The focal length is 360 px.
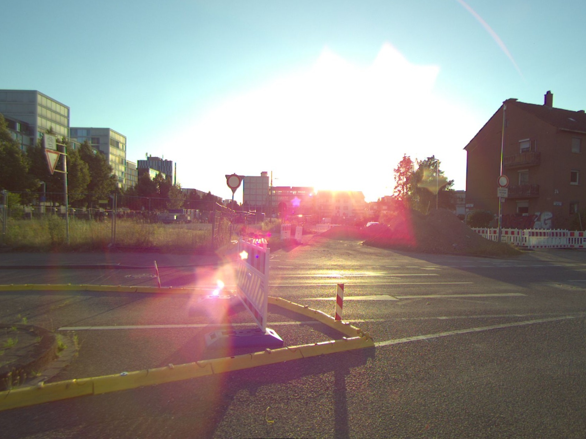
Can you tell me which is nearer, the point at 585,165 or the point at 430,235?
the point at 430,235

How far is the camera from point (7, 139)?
142 ft

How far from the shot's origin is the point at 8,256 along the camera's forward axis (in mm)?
10167

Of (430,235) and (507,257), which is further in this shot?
(430,235)

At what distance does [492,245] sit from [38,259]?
18.5 m

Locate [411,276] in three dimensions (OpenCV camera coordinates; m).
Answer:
(3.10, 1.45, 9.62)

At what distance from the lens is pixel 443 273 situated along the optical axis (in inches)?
401

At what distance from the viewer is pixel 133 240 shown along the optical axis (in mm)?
13032

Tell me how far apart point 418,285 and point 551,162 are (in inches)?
1263

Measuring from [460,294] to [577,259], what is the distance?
11.1 metres

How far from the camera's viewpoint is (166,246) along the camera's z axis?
12955mm

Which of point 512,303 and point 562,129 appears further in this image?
point 562,129

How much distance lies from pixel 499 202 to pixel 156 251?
35.4 m

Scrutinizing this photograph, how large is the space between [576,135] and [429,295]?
36.2m

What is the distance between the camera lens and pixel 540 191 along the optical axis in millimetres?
33171

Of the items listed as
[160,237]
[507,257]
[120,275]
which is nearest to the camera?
[120,275]

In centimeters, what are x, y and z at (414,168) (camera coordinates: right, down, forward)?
(2080, -849, 6289)

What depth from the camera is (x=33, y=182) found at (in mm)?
44139

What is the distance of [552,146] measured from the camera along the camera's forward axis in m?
32.5

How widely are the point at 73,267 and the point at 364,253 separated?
11.2 m

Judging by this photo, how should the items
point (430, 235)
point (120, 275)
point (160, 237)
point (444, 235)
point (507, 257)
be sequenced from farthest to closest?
point (444, 235), point (430, 235), point (507, 257), point (160, 237), point (120, 275)

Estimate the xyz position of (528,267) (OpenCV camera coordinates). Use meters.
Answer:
(7.68, 1.51, 12.08)

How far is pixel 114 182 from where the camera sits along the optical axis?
7284 cm
